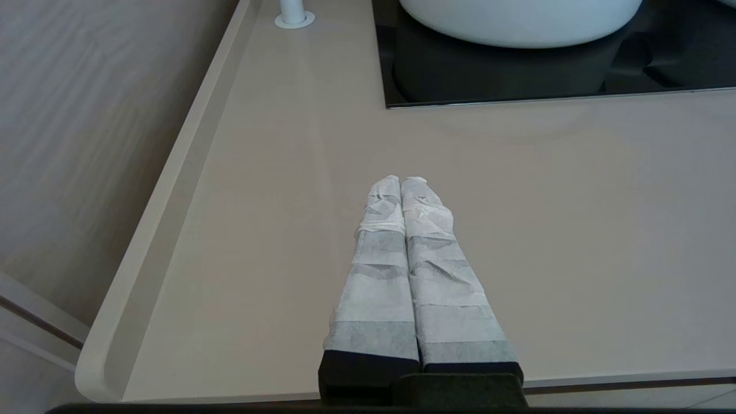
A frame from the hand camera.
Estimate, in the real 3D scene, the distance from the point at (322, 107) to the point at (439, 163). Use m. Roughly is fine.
0.14
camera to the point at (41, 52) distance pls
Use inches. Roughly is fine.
11
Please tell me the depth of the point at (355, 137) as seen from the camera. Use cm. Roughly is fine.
36
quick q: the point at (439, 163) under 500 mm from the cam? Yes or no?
Yes
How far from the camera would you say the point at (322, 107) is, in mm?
396
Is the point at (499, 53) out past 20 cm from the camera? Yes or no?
Yes
